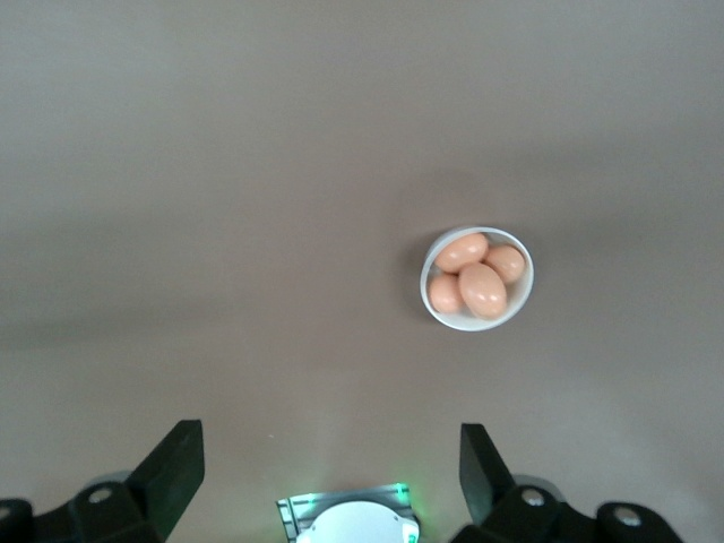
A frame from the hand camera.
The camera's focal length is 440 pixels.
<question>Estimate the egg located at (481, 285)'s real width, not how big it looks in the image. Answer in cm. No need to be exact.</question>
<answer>About 4cm.</answer>
